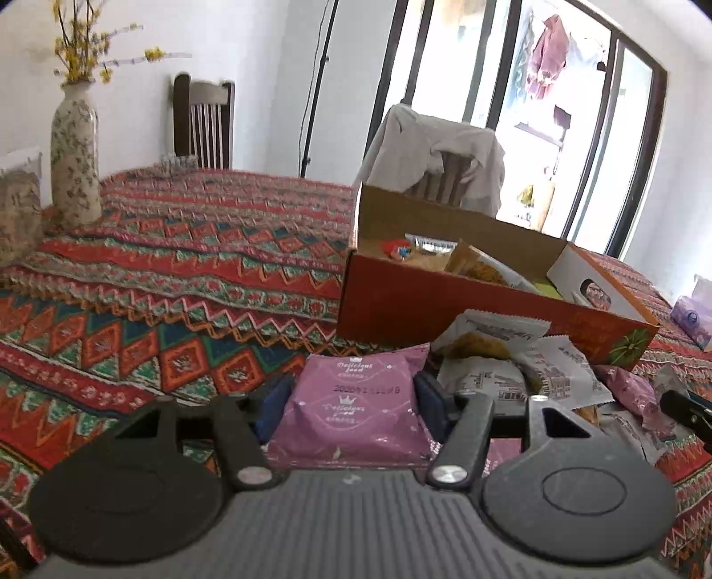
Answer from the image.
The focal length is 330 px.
deeper of the spot at pixel 531,167 and the spot at pixel 342,212: the spot at pixel 531,167
deeper of the spot at pixel 215,224 and the spot at pixel 460,195: the spot at pixel 460,195
deeper of the spot at pixel 208,360 and the spot at pixel 404,341: the spot at pixel 404,341
the spot at pixel 298,66 depth (from camera): 149cm
spatial distance the spot at pixel 460,195 to the spot at pixel 208,360: 119cm
